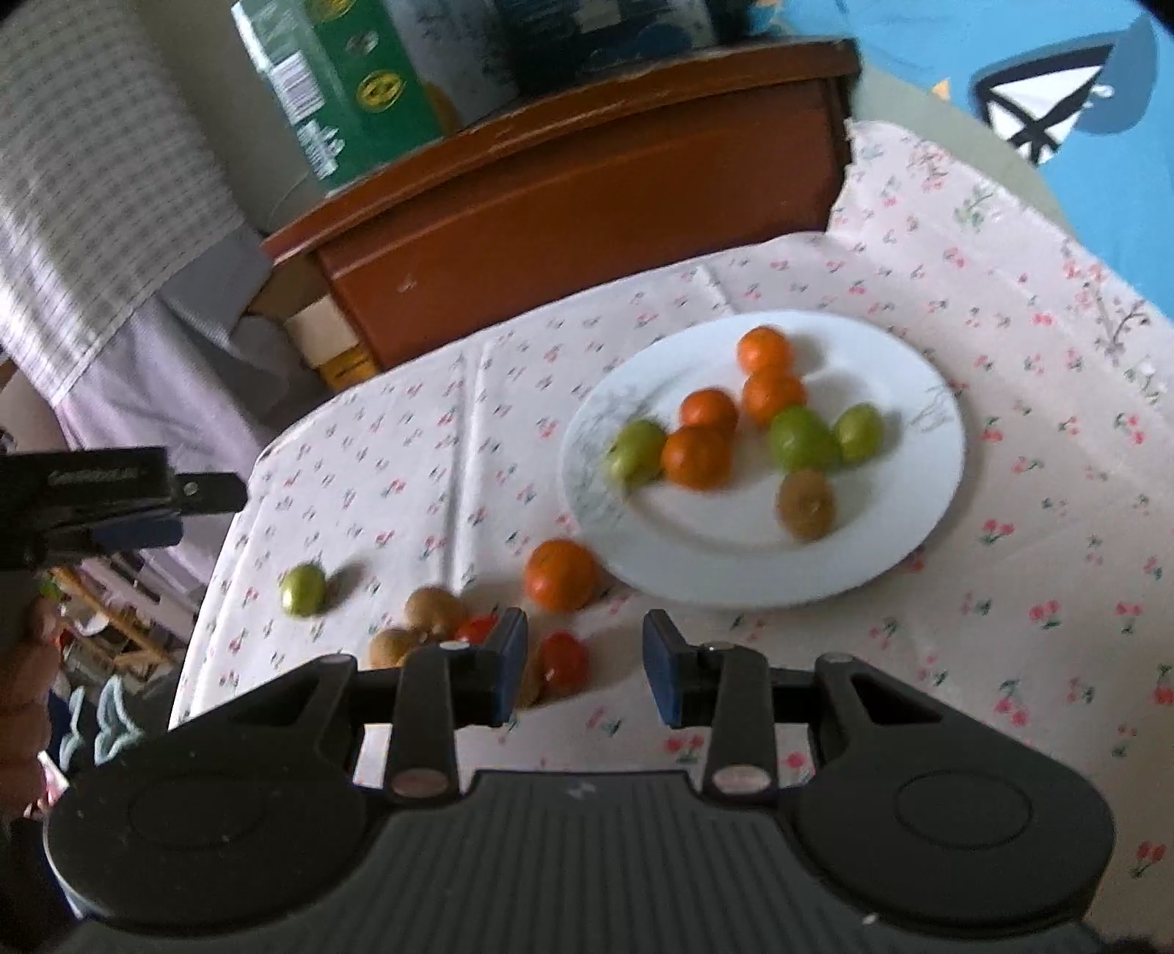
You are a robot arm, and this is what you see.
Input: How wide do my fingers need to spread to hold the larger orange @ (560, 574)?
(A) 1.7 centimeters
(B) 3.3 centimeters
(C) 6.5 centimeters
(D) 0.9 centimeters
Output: B
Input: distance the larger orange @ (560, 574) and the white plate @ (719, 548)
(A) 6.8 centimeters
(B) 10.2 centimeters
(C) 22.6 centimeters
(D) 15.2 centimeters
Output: A
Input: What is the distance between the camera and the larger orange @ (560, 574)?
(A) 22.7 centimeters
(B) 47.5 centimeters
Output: A
